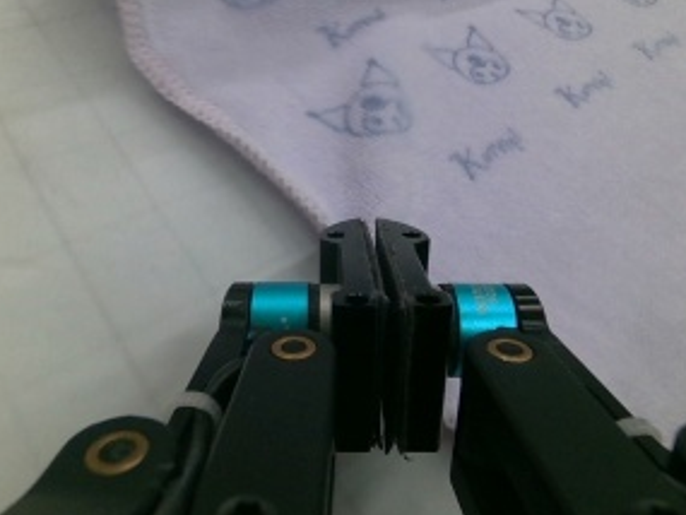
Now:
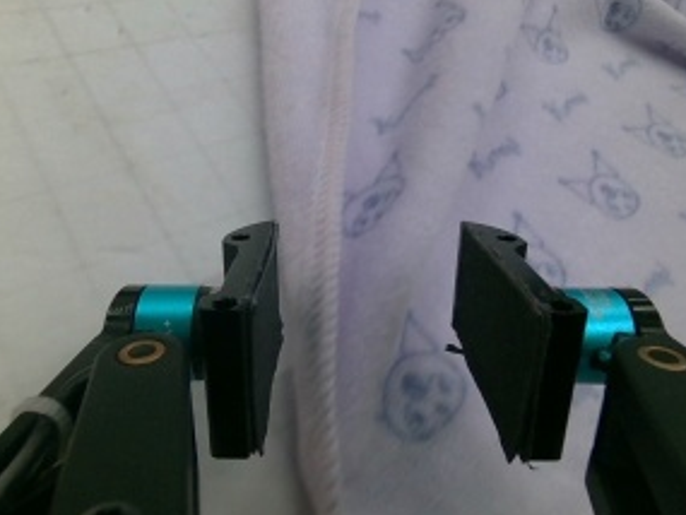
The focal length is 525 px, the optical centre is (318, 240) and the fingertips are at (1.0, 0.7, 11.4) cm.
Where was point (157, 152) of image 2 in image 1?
[58, 145]
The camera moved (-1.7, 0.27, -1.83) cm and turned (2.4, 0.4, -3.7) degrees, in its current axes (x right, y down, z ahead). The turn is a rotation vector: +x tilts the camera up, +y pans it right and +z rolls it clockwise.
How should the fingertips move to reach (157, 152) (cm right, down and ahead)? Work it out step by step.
In image 1: (58, 145)
Lens distortion: small
Corrected for the turn = (58, 145) rotated by (-2.4, -0.4, 3.7) degrees = (61, 151)
Shift in x = 61 − 157 = -96 px
Pixels from centre = 61 − 318 = -257 px
Depth = (focal length × move right − pixels from centre × move ahead) / shift = (525 × (-1.7) − (-257) × (-1.83)) / (-96) = (-892.5 − 470.31) / (-96) = -1362.81 / (-96) = 14.2 cm
Right of the camera = (x − centre x) × depth / focal length = (157 − 318) × 14.2 / 525 = -4.4 cm
Down from the camera = (y − centre y) × depth / focal length = (152 − 240) × 14.2 / 525 = -2.4 cm
Offset = (right, down, depth) − fingertips = (-4.4, -2.4, 14.2) − (1.0, 0.7, 11.4) = (-5.4, -3.1, 2.8) cm
Between the fingers? no
